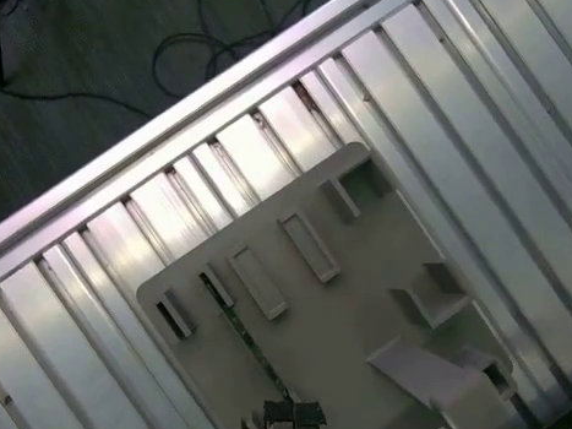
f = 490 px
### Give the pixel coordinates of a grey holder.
361,255

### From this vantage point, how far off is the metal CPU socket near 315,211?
I can't tell, because I don't see any metal CPU socket.

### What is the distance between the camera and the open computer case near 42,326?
This image doesn't seem to have an open computer case in it.

